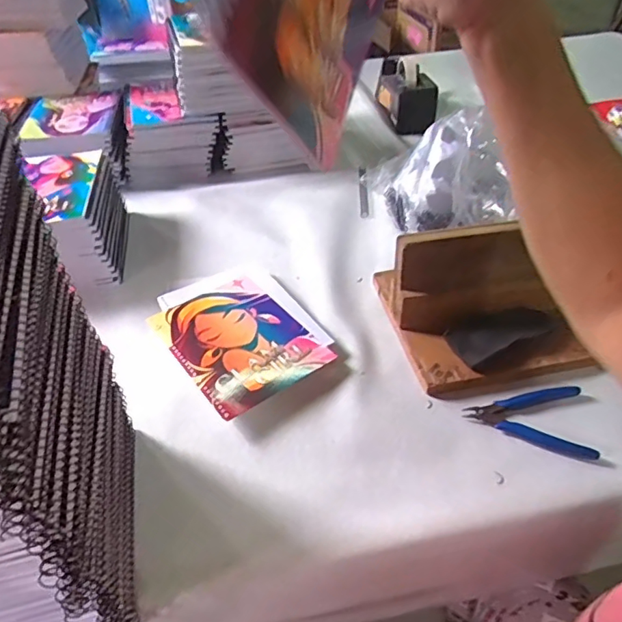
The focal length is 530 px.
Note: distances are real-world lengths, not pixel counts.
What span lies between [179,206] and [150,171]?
0.453 feet

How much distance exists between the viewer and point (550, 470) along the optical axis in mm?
504

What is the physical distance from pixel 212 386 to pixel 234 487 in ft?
0.360

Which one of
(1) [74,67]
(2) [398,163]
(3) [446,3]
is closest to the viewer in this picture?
(3) [446,3]

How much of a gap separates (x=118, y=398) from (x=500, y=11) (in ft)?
1.398

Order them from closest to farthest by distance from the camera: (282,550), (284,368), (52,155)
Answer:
(282,550)
(284,368)
(52,155)

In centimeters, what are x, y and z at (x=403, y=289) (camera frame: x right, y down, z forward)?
(10.4, -2.4, 59.4)

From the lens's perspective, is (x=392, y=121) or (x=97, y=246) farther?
(x=392, y=121)

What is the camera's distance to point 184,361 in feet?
1.933

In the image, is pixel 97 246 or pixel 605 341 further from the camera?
pixel 97 246

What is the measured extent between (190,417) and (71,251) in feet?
0.949

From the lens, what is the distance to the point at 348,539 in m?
0.456

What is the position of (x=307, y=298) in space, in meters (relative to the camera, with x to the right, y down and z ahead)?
(-0.004, -0.016, 0.686)

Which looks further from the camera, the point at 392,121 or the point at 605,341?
the point at 392,121

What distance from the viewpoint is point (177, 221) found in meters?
0.829

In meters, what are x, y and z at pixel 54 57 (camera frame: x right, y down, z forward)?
(-0.462, -0.457, 0.925)

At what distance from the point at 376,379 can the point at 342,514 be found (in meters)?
0.165

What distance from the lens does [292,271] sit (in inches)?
29.28

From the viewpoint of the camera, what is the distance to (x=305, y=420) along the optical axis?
1.816 feet

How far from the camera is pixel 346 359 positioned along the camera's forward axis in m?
0.614

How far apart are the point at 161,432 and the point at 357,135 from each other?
0.677 meters

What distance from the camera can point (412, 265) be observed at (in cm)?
58.2

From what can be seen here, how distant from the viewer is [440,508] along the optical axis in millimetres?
477
